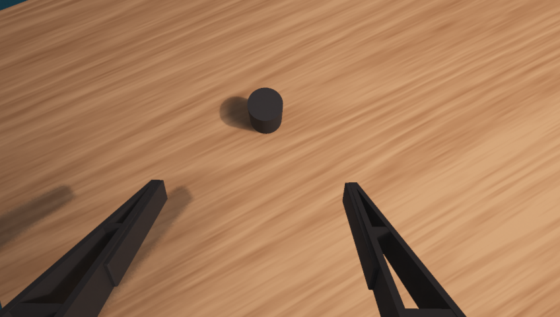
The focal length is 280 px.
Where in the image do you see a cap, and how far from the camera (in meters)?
(265, 110), 0.205 meters

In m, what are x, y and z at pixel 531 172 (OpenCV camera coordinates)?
(0.204, 0.011, 0.231)

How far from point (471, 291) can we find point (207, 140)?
229mm

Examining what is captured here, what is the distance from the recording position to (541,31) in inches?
10.34

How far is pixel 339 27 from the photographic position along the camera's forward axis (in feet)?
0.85

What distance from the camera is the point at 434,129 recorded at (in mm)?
237

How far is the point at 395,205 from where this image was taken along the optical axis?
22.1 cm

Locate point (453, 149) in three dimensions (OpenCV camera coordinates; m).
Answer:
(0.143, -0.007, 0.233)

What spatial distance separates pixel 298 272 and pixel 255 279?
0.104 ft

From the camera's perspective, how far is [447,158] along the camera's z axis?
23.1 cm

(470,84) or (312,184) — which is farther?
(470,84)

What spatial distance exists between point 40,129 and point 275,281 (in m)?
0.22

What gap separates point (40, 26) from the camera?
0.819 ft

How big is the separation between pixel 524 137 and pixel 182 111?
0.29 m

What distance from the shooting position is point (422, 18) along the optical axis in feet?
0.86

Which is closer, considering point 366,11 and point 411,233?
point 411,233

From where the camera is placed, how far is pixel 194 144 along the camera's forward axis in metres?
0.23

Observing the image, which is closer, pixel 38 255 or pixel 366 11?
pixel 38 255
